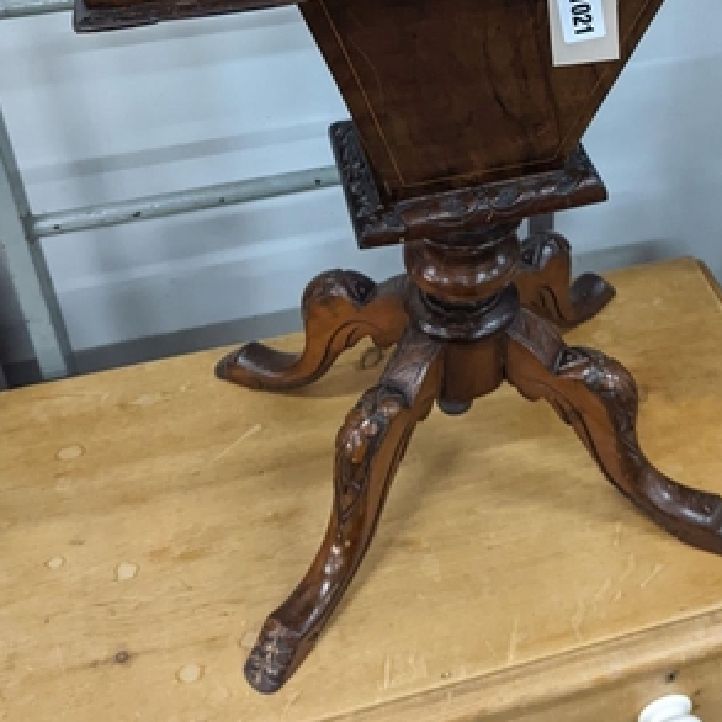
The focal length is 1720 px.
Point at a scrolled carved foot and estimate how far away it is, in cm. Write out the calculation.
Location: (351, 506)
Edges: (264, 693), (425, 338)
Size in the image = √((425 − 264)² + (693 − 338)²) = 390 px
True size ≈ 30.3 cm
Depth = focal length × true size ÷ size in the image = 1720 × 30.3 ÷ 390 = 133.6 cm
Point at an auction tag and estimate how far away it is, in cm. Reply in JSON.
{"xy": [582, 6], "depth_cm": 108.5}
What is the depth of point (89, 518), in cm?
147.0
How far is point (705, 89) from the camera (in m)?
1.836
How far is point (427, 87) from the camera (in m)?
1.164
